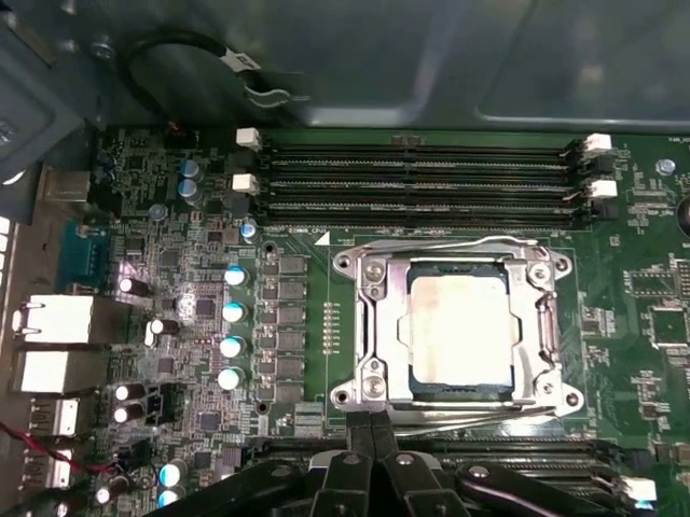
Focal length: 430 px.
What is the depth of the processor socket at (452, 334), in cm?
17.5
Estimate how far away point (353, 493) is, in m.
0.091
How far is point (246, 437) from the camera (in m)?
0.170
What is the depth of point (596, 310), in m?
0.181
